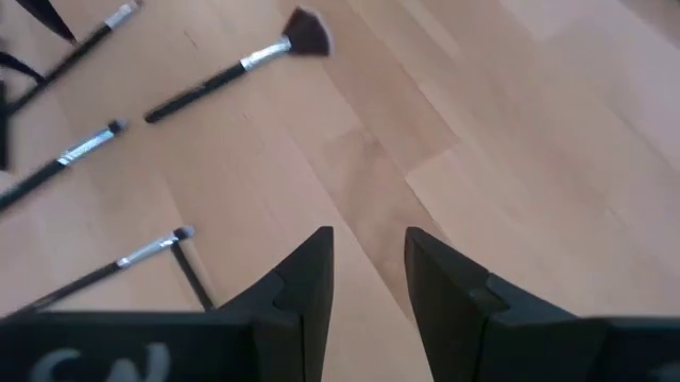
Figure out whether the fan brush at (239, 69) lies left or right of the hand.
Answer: left
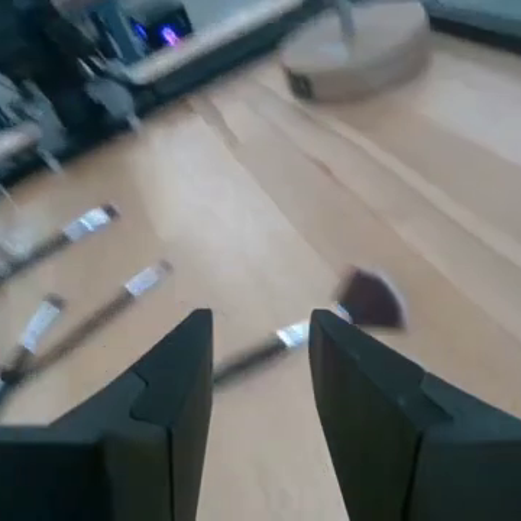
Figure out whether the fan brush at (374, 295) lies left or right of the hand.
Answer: right
